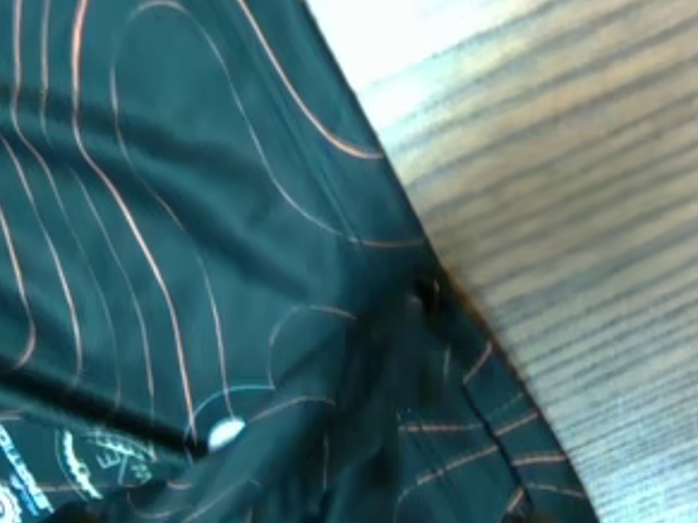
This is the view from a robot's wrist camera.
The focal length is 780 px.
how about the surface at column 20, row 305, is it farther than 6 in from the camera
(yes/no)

Yes.

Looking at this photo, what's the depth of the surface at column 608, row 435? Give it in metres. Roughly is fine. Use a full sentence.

Measured from the camera, the surface at column 608, row 435 is 0.22 m away.

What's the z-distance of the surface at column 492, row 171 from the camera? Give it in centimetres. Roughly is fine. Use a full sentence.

The camera is separated from the surface at column 492, row 171 by 20 cm.

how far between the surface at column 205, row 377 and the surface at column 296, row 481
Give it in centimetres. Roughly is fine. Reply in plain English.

Straight-line distance, the surface at column 205, row 377 to the surface at column 296, row 481: 4 cm.

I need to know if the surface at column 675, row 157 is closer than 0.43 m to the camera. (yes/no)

Yes.

